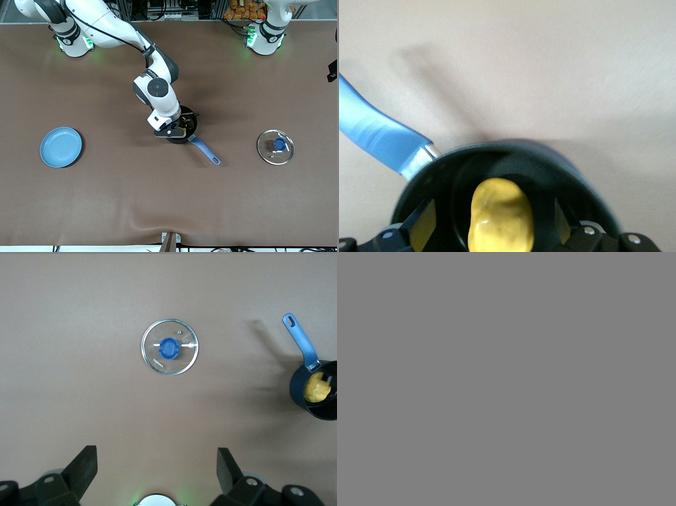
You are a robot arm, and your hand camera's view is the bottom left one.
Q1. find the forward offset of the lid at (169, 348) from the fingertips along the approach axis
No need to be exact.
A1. Approx. 41 cm.

